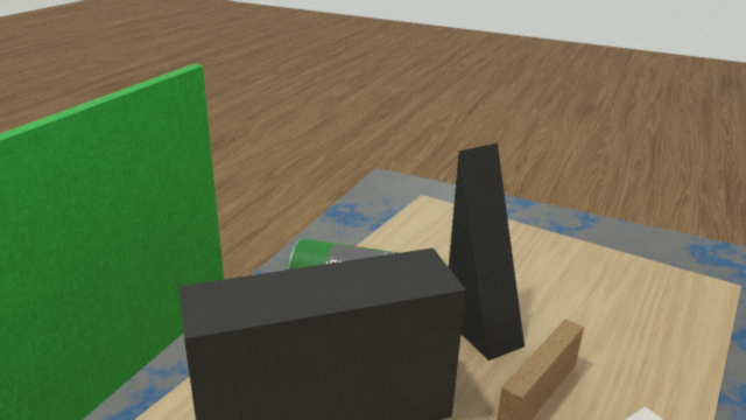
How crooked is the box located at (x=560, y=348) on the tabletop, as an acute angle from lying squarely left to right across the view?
51 deg

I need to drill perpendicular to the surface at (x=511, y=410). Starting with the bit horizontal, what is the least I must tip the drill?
0 deg

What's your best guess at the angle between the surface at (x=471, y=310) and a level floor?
90 deg

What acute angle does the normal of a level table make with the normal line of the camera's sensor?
62 deg

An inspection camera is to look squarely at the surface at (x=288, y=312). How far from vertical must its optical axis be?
0 deg

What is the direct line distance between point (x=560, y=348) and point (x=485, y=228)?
12.8 centimetres

